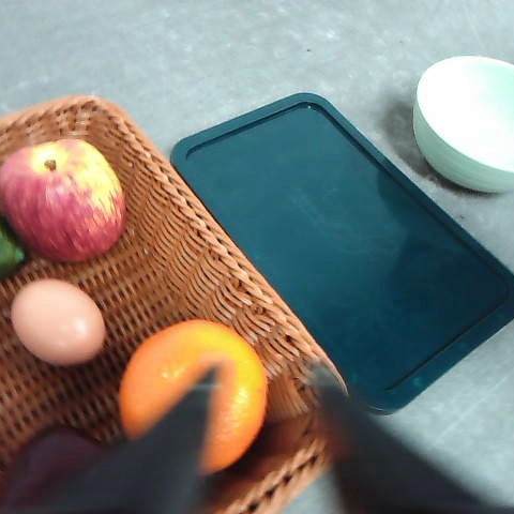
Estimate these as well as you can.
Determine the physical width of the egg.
My estimate is 0.056 m.
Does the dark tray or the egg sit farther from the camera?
The dark tray is deeper.
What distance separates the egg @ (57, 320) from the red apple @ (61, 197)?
roughly 0.070 m
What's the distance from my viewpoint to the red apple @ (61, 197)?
Depth: 0.281 m.
